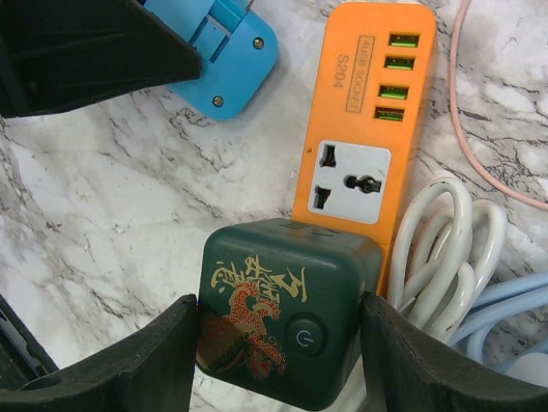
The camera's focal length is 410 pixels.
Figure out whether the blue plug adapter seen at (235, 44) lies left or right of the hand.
Left.
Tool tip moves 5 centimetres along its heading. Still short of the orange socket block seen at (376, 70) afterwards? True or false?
True.
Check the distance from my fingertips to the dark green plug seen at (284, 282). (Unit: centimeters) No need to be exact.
2 centimetres.
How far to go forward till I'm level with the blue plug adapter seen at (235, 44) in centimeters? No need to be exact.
14 centimetres.
